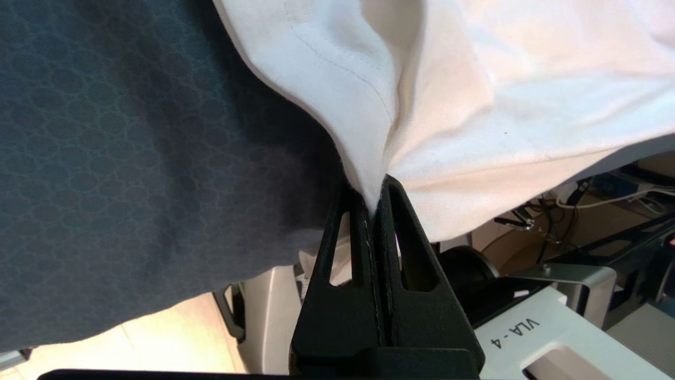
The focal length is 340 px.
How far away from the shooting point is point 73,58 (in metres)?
0.10

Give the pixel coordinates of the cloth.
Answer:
(447, 106)

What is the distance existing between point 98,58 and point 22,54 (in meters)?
0.02

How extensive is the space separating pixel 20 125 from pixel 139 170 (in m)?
0.03

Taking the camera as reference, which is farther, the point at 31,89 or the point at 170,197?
the point at 170,197

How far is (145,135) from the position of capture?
0.12 m

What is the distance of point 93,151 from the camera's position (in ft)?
0.38

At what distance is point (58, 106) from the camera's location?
0.342 ft

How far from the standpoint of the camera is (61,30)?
3.81 inches

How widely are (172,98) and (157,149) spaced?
20 millimetres

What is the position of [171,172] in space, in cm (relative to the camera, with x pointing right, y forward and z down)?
(-6.3, 13.0, -0.9)

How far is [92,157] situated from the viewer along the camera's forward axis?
0.377 feet

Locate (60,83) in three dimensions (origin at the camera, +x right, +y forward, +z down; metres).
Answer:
(-0.083, 0.102, -0.034)

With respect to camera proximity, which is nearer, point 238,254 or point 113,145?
point 113,145

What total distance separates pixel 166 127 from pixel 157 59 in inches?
0.91

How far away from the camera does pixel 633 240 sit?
1.246 ft

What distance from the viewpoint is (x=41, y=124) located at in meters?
0.10
